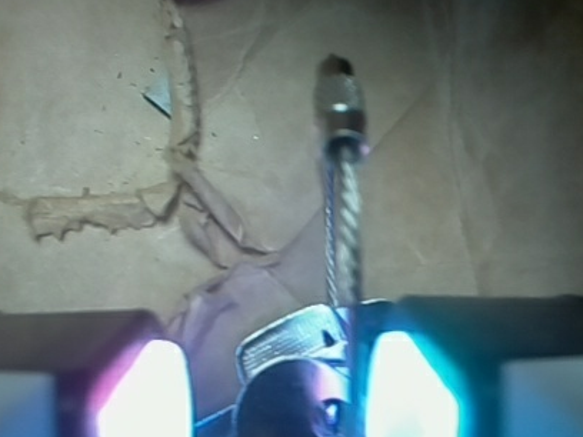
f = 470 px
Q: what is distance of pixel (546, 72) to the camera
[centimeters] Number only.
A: 8.7
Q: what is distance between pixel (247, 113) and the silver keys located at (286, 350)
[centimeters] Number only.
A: 4.2
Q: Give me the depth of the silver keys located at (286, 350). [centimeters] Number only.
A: 7.6
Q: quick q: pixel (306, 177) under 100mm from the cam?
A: yep
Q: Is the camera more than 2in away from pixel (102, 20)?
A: yep
